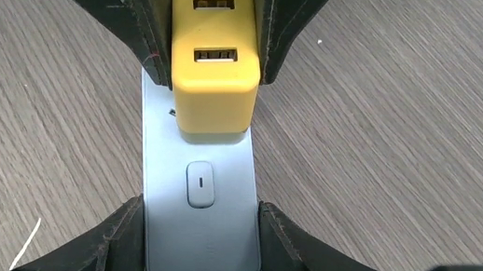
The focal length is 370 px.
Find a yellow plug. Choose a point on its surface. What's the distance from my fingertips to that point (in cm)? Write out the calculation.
Where the fingertips would meet: at (204, 212), depth ≈ 14.9 cm
Yellow plug: at (214, 40), depth ≈ 10.5 cm
Ahead = object depth − fingertip depth = 10.5 − 14.9 = -4.4 cm
Right of the fingertips ≈ 0.4 cm
Down from the fingertips ≈ -5.5 cm
Distance = √(ahead² + right² + down²) = √((-4.4)² + 0.4² + (-5.5)²) = 7.1 cm
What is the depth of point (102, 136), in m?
0.175
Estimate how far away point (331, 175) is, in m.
0.183
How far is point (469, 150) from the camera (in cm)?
19.8
